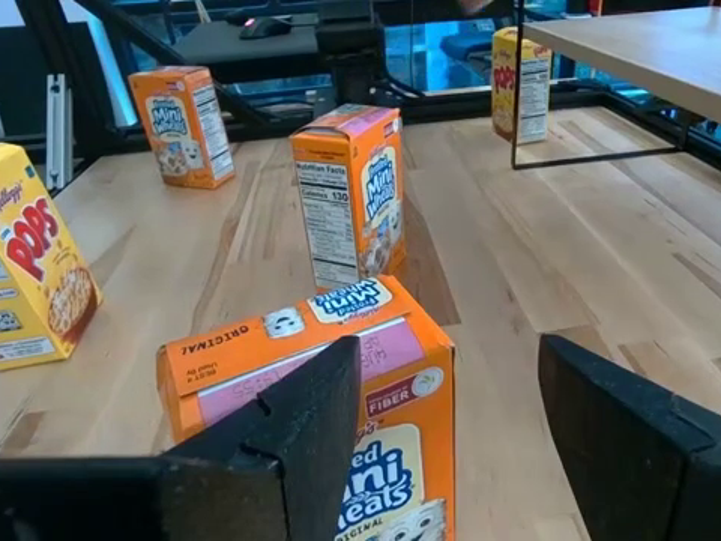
Which is closer to the camera if you compare the surface at (715, 365) and the orange box at (409, 429)? Of the surface at (715, 365) and the orange box at (409, 429), the lower depth value goes to the orange box at (409, 429).
distance camera the surface at (388, 120) The camera is separated from the surface at (388, 120) by 32.0 centimetres.
How far from the camera would you say the surface at (628, 211) is? The z-distance from the camera to the surface at (628, 211) is 42.1 centimetres.
Find the depth of the surface at (95, 311). The surface at (95, 311) has a depth from the camera of 38.1 centimetres.
Depth estimate for the surface at (268, 293), please. Along the camera's viewing axis, the surface at (268, 293) is 37.8 centimetres out.
is the camera less than 40 centimetres away from the surface at (691, 310)
(yes/no) Yes.
